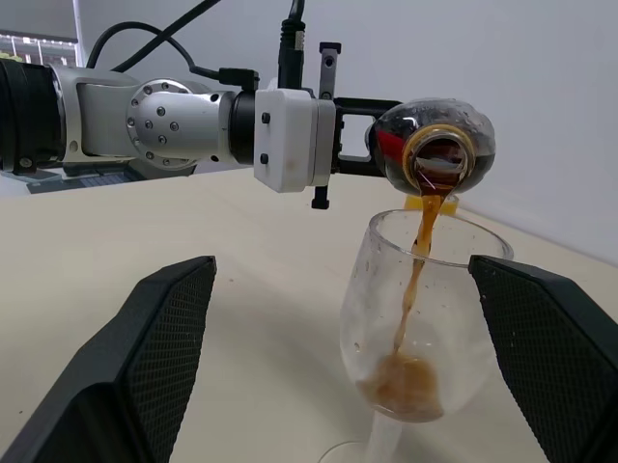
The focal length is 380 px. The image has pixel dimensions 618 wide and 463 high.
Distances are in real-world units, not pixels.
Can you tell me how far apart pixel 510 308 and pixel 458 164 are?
93mm

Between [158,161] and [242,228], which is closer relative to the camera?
[158,161]

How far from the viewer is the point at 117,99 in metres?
0.23

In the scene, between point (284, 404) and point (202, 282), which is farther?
point (284, 404)

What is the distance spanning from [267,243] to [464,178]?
1.112ft

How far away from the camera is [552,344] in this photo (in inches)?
2.75

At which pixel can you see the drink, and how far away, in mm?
(412,284), 158 mm

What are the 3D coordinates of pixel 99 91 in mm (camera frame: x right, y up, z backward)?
(-123, 84, -226)

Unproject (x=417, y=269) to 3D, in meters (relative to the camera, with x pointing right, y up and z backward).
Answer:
(0.045, -0.015, -0.154)

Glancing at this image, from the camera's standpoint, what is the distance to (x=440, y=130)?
0.16m

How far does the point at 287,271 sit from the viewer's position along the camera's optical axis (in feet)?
1.41

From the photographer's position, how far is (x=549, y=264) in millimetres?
540

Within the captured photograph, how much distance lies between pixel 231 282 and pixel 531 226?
52.9cm

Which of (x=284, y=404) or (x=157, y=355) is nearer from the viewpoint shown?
(x=157, y=355)

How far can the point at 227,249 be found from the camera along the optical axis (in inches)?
18.02

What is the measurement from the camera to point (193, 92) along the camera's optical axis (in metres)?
0.23

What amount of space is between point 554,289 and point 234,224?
47.2cm

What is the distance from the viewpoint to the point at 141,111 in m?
0.23
